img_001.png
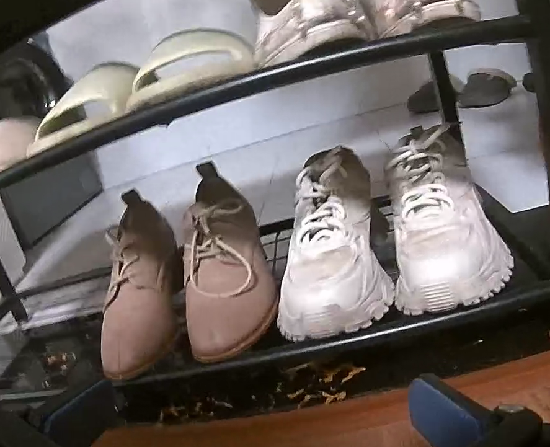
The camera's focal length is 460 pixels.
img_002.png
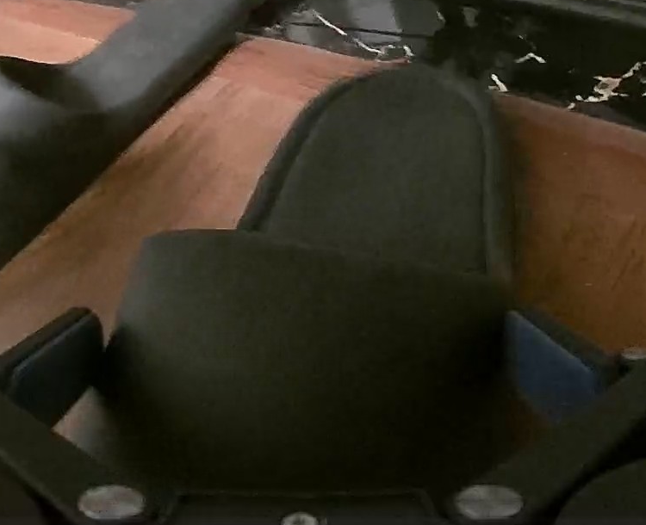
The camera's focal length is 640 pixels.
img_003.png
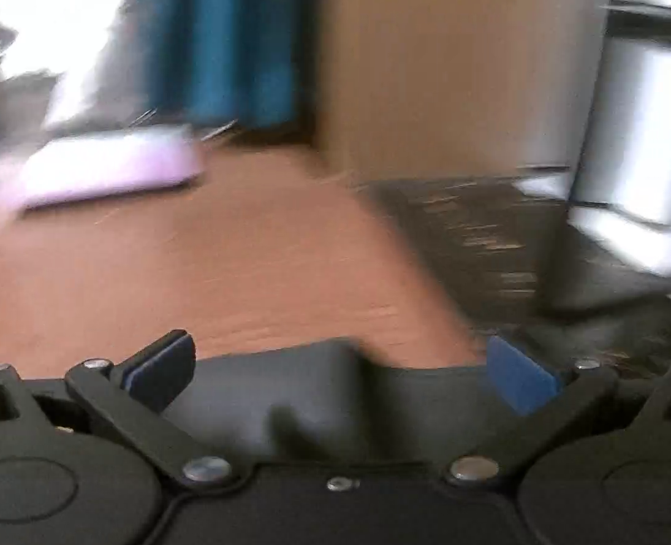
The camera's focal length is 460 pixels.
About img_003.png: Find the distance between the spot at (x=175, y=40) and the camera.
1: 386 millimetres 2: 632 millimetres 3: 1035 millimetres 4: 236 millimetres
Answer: 2
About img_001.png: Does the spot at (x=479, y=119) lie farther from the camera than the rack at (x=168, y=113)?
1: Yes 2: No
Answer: 1
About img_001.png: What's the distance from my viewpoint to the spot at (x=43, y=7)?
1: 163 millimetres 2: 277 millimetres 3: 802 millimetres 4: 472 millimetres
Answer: 4
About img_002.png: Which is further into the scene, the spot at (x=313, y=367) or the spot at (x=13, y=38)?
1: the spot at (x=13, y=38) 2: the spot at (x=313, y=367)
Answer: 1
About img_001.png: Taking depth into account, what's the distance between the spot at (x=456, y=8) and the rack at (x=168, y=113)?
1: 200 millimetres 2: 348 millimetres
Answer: 1
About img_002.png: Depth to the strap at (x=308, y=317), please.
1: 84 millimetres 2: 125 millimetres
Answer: 2
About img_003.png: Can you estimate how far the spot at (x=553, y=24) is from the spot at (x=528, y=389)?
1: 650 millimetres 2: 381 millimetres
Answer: 1
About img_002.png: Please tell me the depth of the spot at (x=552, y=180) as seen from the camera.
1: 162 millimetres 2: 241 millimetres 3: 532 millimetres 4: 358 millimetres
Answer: 2
